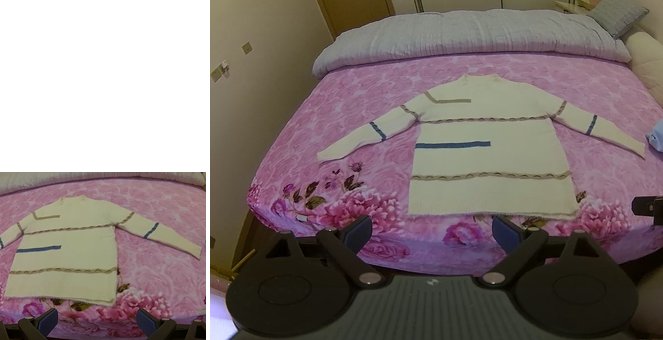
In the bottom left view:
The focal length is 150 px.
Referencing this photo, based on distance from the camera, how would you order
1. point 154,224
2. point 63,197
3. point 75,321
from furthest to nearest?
point 63,197 > point 154,224 > point 75,321

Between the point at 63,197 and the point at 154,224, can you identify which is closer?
the point at 154,224

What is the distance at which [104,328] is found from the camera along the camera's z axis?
453mm

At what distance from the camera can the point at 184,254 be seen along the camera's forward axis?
548 millimetres

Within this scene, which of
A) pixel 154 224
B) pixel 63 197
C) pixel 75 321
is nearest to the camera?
pixel 75 321

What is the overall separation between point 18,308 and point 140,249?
51.5 centimetres

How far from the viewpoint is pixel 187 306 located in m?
0.416

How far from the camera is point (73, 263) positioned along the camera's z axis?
20.77 inches

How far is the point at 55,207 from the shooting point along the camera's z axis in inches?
30.87

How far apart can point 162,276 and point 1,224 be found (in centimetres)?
95.3

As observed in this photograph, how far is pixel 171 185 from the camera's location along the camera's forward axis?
0.913m

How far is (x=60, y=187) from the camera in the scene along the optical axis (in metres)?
0.934

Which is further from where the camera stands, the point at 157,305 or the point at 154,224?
the point at 154,224

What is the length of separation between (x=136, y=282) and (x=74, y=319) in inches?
9.33

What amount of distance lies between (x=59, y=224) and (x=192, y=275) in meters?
0.625

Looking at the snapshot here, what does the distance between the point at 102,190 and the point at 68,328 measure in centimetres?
78.6

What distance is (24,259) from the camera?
21.89 inches

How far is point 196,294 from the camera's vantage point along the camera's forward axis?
1.440 ft

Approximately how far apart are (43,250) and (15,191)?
847 millimetres

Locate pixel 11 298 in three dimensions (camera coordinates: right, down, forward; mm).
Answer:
(-346, 150, 459)

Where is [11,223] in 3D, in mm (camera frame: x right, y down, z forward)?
(-550, -217, 756)

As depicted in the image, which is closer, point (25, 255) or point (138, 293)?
point (138, 293)

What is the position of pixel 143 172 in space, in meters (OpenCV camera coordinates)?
(0.296, -0.613, 0.913)
